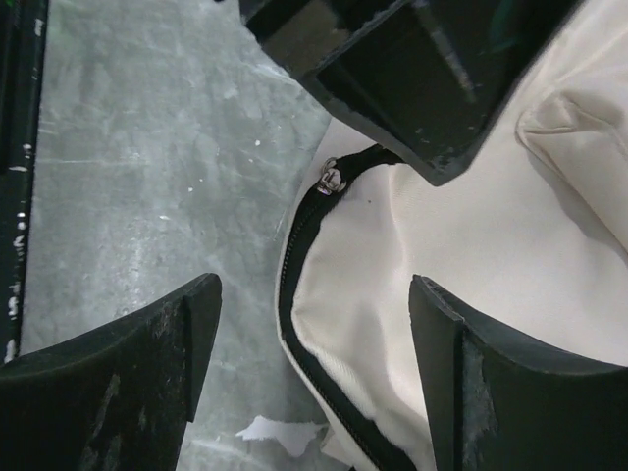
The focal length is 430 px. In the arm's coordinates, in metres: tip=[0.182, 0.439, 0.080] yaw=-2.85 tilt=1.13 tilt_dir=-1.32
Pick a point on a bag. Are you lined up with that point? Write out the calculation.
Bag: pixel (578, 237)
Where the gripper would land if it went straight down: (306, 305)
Gap right in the picture: about 0.123 m
Gap up in the picture: about 0.029 m
Picture right, in the arm's axes = (cos(yaw), sin(yaw)) = (cos(-2.85), sin(-2.85)) = (-0.958, -0.287)
Picture up, in the arm's axes = (-sin(yaw), cos(yaw)) = (0.287, -0.958)
Move = gap right * picture right + gap up * picture up = 0.123 * (-0.958, -0.287) + 0.029 * (0.287, -0.958) = (-0.110, -0.063) m
New position = tip + move = (0.182, 0.439) + (-0.110, -0.063) = (0.072, 0.376) m
Length of the move = sqrt((-0.110)^2 + (-0.063)^2) = 0.127 m
Lined up (within 0.02 m)? 0.127 >= 0.02, so no
